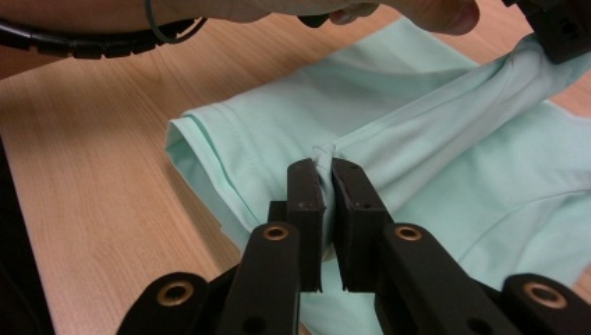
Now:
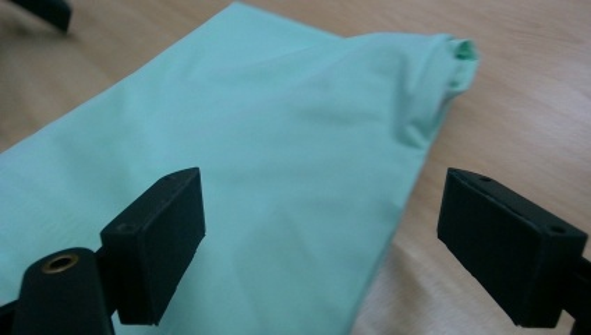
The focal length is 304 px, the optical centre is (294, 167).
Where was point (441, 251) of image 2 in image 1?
out of view
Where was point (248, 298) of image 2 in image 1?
out of view
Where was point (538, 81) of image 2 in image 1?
out of view
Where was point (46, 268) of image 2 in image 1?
on the gripper
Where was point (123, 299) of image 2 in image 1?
on the gripper
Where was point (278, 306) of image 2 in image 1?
out of view
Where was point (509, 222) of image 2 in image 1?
on the gripper
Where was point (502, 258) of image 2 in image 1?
on the gripper
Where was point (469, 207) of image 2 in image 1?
on the gripper
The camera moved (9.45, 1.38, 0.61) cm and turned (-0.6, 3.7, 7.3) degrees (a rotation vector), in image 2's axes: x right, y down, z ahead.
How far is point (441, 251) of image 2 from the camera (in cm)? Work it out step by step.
In image 1: out of view, so can't triangulate
Depth ≈ 12.3 cm
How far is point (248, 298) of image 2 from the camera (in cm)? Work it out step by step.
In image 1: out of view, so can't triangulate
Depth ≈ 11.6 cm
